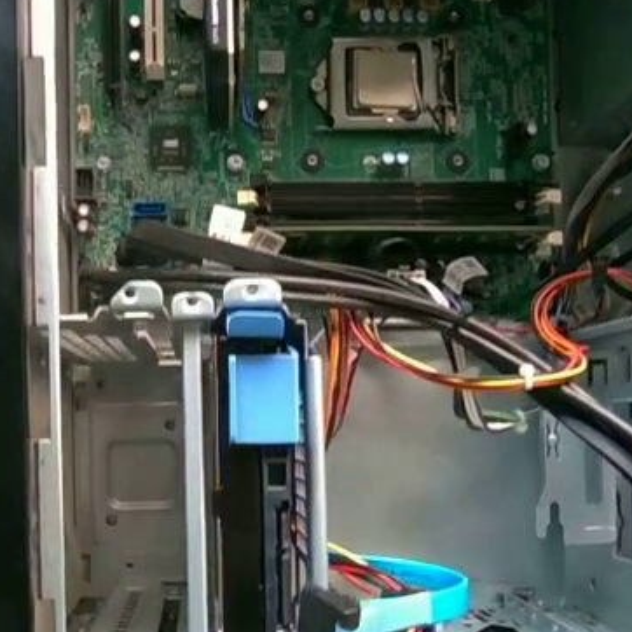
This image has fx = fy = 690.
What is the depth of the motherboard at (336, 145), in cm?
35.1
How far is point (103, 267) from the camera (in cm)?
31.0
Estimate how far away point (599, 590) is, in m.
0.323
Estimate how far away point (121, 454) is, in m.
0.356
